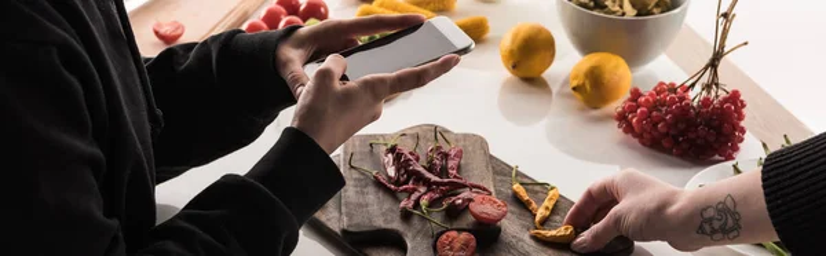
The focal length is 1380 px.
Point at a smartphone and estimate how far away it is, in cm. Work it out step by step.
Location: (402, 50)
Endpoints: (307, 73), (466, 35)
Span in pixels = sqrt((466 - 307)**2 + (73 - 35)**2) = 163 px
Actual span ~ 14.1 cm
Distance from the camera = focal length * actual span / span in pixels = 1380 * 14.1 / 163 = 119.4 cm
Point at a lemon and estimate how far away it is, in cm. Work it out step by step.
Location: (600, 79)
Endpoints: (572, 88), (629, 69)
Span in pixels = sqrt((629 - 572)**2 + (88 - 69)**2) = 60 px
Actual span ~ 5.9 cm
Distance from the camera = focal length * actual span / span in pixels = 1380 * 5.9 / 60 = 135.7 cm
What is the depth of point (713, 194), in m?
1.090
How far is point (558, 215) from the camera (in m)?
1.183
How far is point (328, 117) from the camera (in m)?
1.017
